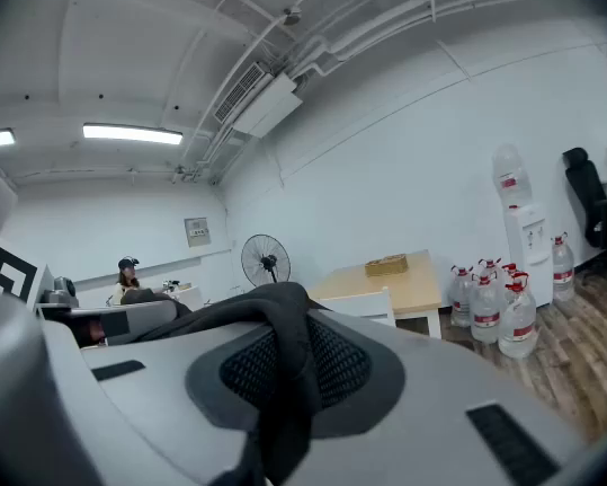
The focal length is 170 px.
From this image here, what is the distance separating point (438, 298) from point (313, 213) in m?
1.83

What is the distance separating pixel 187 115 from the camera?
1.90m

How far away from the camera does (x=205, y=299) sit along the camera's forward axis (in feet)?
10.27

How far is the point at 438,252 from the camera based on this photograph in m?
1.45

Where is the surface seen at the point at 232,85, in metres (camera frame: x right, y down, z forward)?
(-0.941, -2.079, 1.625)

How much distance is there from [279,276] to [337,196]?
1.37m

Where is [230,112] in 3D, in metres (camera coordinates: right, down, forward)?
(-0.923, -1.636, 1.696)

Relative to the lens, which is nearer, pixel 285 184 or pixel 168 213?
pixel 285 184

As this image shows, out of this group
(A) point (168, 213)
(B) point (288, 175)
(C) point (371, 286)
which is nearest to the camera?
(C) point (371, 286)

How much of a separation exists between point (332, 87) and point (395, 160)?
4.314 ft

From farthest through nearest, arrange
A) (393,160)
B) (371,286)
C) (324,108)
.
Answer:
(324,108)
(393,160)
(371,286)

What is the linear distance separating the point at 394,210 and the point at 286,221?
1553mm

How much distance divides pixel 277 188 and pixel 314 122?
3.738 ft

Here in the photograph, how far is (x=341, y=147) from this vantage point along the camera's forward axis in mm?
1850

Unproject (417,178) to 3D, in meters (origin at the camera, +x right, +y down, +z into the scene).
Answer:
(1.132, -0.619, 1.441)

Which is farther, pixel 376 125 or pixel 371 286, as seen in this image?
pixel 376 125

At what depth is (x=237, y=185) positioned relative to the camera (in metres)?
3.28

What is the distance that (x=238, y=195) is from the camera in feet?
10.82

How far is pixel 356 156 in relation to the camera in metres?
1.77

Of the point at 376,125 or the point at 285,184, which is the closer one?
the point at 376,125

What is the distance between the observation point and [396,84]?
127.4 cm

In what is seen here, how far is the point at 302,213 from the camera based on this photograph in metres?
2.40

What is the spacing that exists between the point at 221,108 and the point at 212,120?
623 mm
